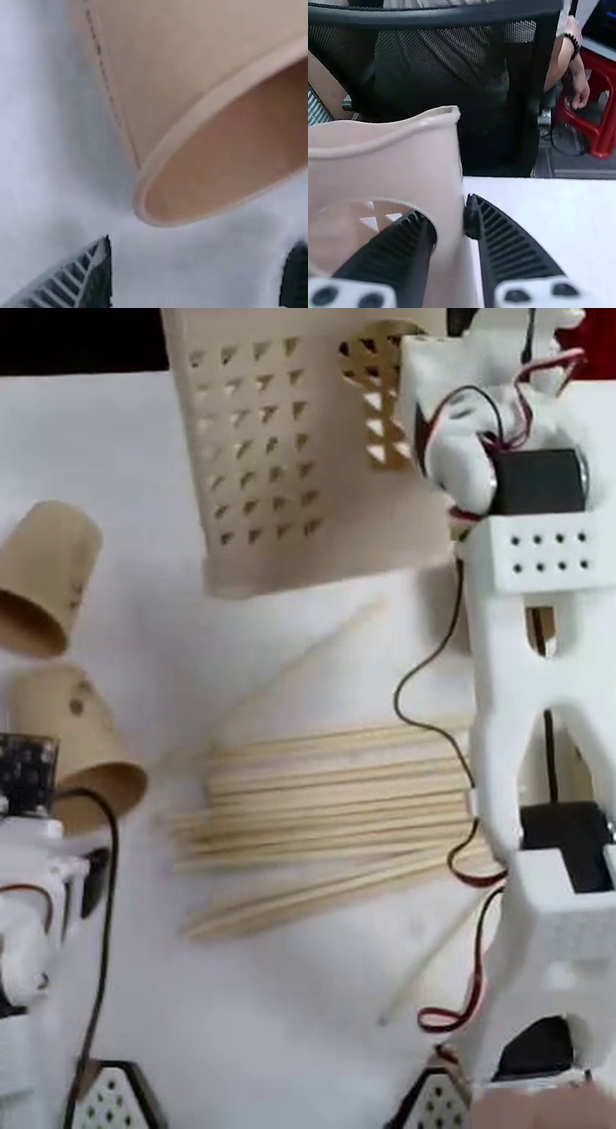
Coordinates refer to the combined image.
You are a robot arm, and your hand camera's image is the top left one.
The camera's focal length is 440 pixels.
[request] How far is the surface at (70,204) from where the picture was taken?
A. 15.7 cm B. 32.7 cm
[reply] A
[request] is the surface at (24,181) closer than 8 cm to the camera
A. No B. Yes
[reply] A
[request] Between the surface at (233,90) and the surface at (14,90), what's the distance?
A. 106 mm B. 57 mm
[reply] A
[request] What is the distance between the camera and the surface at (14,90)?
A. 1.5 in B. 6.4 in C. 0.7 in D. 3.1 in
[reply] B
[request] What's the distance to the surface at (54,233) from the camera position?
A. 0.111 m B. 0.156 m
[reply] B
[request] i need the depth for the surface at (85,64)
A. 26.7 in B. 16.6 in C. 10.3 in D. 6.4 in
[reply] D
